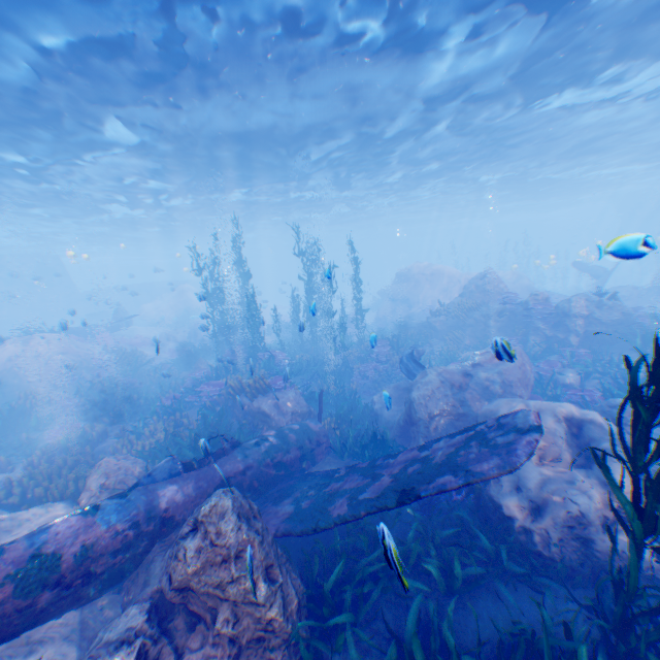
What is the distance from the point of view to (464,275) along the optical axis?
27797 mm

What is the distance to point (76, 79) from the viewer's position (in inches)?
446

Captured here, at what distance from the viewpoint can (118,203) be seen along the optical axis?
27.0 meters

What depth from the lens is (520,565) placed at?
18.1 ft

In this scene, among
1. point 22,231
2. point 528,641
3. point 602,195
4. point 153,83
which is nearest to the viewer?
point 528,641

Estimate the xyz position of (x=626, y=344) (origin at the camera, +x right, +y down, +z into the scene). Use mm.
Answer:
(12452, 628, 13859)

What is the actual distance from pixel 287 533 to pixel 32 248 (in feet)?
185

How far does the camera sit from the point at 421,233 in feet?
252

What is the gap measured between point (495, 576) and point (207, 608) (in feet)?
14.8

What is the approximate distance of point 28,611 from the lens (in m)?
4.41

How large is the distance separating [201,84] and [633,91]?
20255 mm

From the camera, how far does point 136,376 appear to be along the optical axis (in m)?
19.1

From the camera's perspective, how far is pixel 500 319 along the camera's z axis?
17375 mm

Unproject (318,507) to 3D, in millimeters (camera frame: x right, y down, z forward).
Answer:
(-224, 3361, 6234)

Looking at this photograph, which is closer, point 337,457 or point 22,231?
point 337,457

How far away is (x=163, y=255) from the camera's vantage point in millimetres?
68500

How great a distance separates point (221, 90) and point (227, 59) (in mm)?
1888

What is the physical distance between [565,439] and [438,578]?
158 inches

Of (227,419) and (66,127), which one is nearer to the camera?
(227,419)

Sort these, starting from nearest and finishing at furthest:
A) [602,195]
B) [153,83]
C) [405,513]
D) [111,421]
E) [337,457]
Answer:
[405,513]
[337,457]
[153,83]
[111,421]
[602,195]

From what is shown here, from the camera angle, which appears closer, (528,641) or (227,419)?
(528,641)

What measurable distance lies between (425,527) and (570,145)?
94.2 ft

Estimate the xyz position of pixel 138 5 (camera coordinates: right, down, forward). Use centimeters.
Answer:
(-501, -850, 865)
